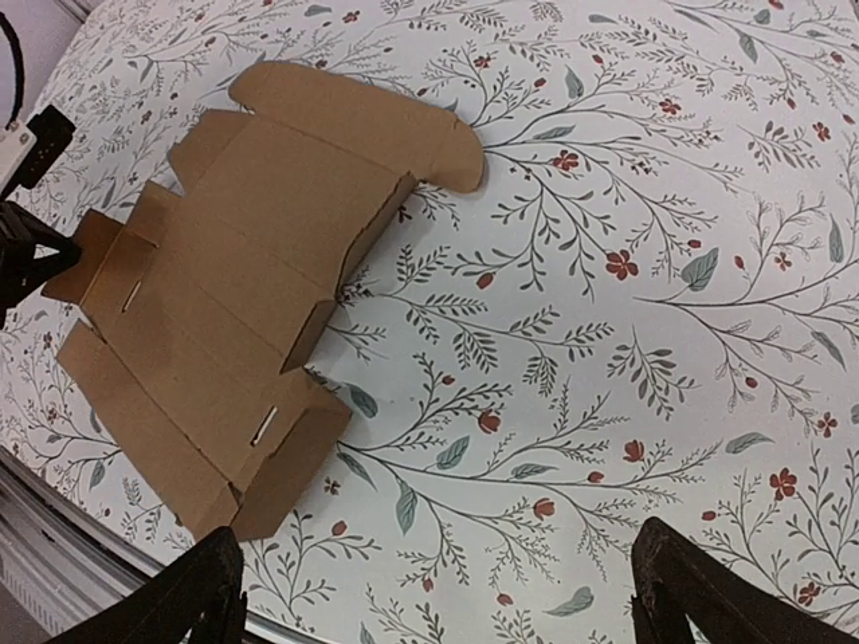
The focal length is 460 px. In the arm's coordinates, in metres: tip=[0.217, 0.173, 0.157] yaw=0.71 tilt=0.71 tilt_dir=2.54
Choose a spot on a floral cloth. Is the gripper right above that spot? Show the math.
Floral cloth: at (597, 342)
Going straight down, the gripper lands at: (497, 483)
Gap right in the picture ≈ 0.058 m
Gap up in the picture ≈ 0.072 m
Picture right, in the arm's axes = (cos(yaw), sin(yaw)) = (cos(0.71), sin(0.71)) = (0.758, 0.652)
Picture up, in the arm's axes = (-sin(yaw), cos(yaw)) = (-0.652, 0.758)
Move = gap right · picture right + gap up · picture up = 0.058 · (0.758, 0.652) + 0.072 · (-0.652, 0.758) = (-0.003, 0.092) m
New position = tip + move = (0.217, 0.173) + (-0.003, 0.092) = (0.214, 0.265) m
Length of the move = √((-0.003)² + 0.092²) = 0.092 m
Lined up (within 0.02 m)? 0.092 ≥ 0.02, so no
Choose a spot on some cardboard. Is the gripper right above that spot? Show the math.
Cardboard: at (204, 295)
Going straight down, the gripper lands at: (497, 483)
Gap right in the picture ≈ -0.196 m
Gap up in the picture ≈ 0.122 m
Picture right, in the arm's axes = (cos(yaw), sin(yaw)) = (cos(0.71), sin(0.71)) = (0.758, 0.652)
Picture up, in the arm's axes = (-sin(yaw), cos(yaw)) = (-0.652, 0.758)
Move = gap right · picture right + gap up · picture up = -0.196 · (0.758, 0.652) + 0.122 · (-0.652, 0.758) = (-0.228, -0.035) m
New position = tip + move = (0.217, 0.173) + (-0.228, -0.035) = (-0.011, 0.138) m
Length of the move = √((-0.228)² + (-0.035)²) = 0.231 m
Lined up (within 0.02 m)? 0.231 ≥ 0.02, so no
